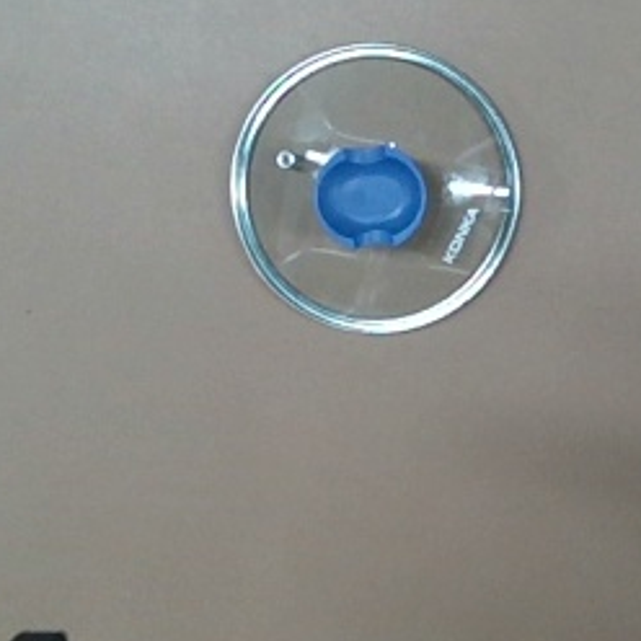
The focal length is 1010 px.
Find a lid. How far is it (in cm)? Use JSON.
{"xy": [373, 161], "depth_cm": 55.0}
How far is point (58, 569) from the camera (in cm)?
65.4
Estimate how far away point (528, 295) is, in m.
0.613
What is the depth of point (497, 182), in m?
0.601
